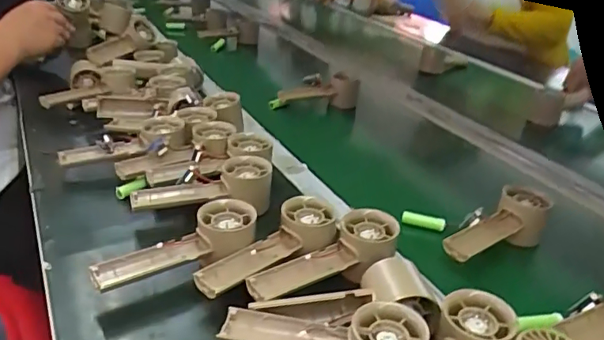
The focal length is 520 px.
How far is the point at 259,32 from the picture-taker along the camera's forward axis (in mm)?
1401

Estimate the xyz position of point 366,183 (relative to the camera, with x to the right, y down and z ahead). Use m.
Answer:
(0.225, 0.046, 1.823)

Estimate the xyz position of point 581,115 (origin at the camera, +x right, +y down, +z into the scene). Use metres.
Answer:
(0.592, -0.116, 1.107)

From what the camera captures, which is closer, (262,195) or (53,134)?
(262,195)

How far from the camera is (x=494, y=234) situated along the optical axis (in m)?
0.575

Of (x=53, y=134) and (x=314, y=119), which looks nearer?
(x=53, y=134)

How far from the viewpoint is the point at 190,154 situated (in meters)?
0.671

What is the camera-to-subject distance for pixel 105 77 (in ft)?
2.892

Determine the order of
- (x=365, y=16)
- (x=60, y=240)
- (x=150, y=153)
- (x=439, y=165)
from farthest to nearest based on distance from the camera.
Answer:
1. (x=365, y=16)
2. (x=439, y=165)
3. (x=150, y=153)
4. (x=60, y=240)

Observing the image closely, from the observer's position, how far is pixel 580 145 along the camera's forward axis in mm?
1102

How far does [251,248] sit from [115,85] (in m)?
0.511

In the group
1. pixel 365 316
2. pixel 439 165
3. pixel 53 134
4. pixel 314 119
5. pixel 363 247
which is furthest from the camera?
pixel 439 165

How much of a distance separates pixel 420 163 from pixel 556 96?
2.862ft

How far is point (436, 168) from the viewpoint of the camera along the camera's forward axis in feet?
5.996

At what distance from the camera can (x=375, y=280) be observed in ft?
1.561

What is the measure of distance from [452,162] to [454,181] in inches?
4.11

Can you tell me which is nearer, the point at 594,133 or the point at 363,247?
the point at 363,247

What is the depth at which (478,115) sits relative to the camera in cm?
158.8

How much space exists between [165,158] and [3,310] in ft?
2.090

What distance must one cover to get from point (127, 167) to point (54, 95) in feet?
0.918

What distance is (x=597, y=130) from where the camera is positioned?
1.101 m

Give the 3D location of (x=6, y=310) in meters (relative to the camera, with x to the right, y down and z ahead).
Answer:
(-0.586, 0.279, 1.037)

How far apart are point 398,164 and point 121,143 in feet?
4.090
